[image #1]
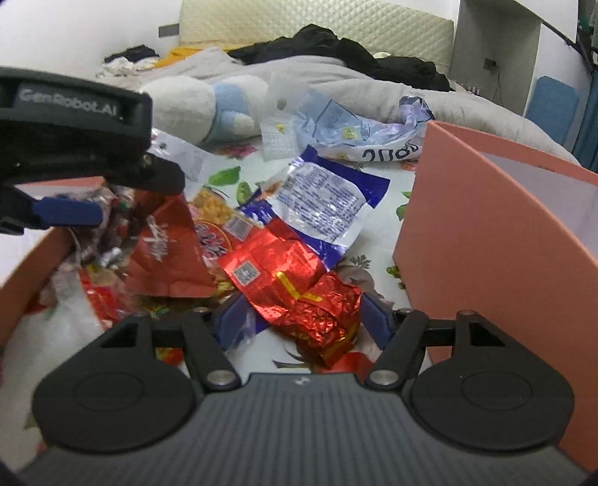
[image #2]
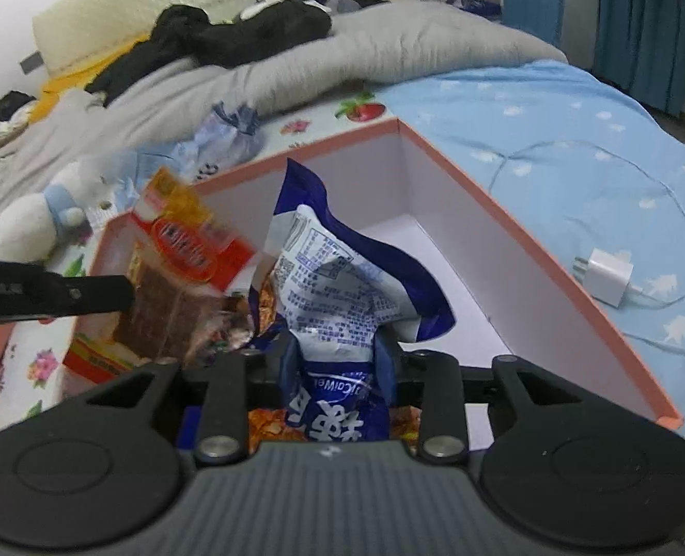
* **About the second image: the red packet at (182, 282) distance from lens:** 22.1 cm
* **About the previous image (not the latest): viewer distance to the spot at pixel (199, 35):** 136.4 cm
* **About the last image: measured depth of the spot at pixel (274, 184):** 34.5 cm
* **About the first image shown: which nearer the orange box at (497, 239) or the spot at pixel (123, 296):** the orange box at (497, 239)
